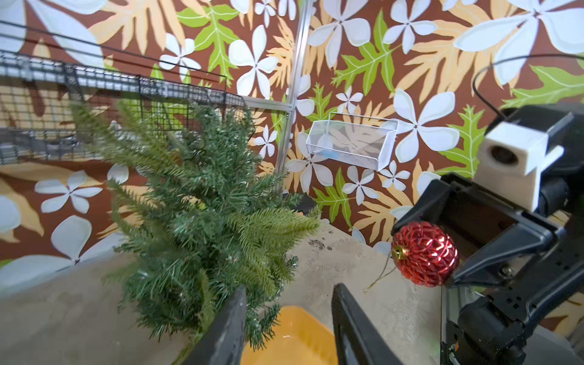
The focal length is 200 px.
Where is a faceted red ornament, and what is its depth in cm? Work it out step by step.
Pixel: (424, 252)
Endpoints: (404, 276), (443, 231)
Size in the image = √((443 − 404)² + (276 − 231)²) = 60 px
Real size ≈ 5.2 cm
Depth = focal length × real size ÷ size in the image = 200 × 5.2 ÷ 60 = 17.3 cm
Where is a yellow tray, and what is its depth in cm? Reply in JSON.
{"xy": [303, 341], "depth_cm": 40.3}
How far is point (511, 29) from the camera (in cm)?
49.9
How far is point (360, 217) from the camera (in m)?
0.828
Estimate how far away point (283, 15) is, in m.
0.730
